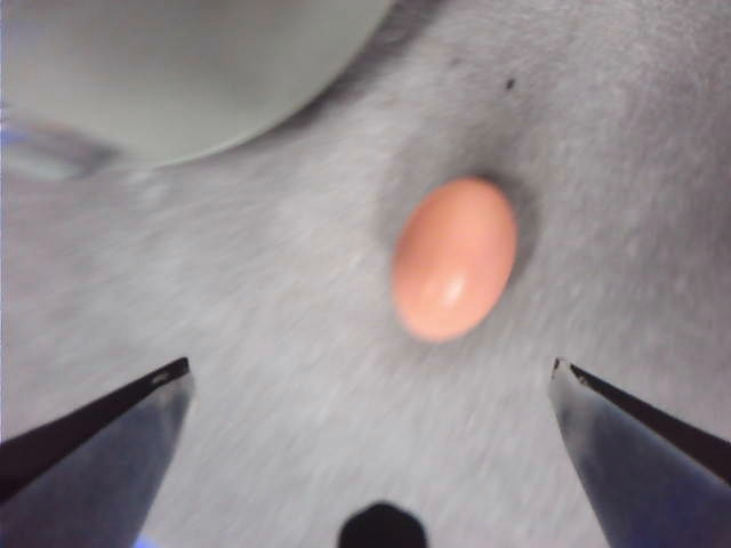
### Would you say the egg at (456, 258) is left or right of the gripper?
Right.

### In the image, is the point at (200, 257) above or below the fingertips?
Above.

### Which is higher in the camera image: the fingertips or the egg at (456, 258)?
The egg at (456, 258).

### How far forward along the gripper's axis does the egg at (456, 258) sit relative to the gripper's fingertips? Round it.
0.05 m.

